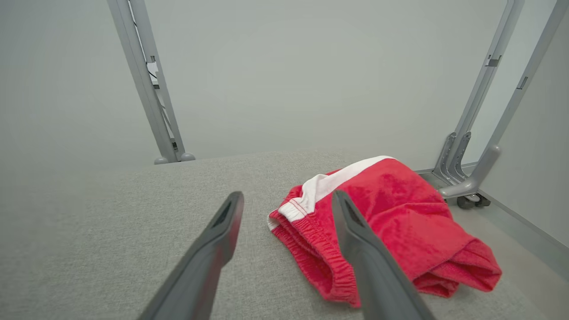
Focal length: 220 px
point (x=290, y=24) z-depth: 53.4 cm
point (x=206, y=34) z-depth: 51.2 cm
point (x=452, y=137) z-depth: 80.8 cm
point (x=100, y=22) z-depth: 45.5 cm
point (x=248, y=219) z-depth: 24.4 cm
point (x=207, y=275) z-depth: 6.8 cm
